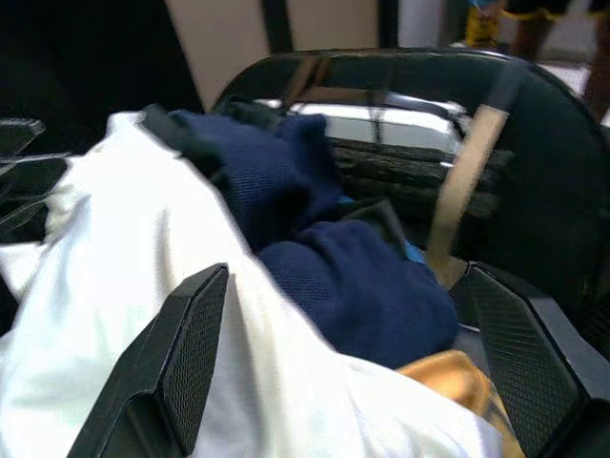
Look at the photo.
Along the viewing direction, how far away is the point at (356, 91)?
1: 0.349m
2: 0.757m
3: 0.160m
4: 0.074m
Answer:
1
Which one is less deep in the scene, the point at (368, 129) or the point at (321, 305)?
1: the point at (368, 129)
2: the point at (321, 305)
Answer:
2
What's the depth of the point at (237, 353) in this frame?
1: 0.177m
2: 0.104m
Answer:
2
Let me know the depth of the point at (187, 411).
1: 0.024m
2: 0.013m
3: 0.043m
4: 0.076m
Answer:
4
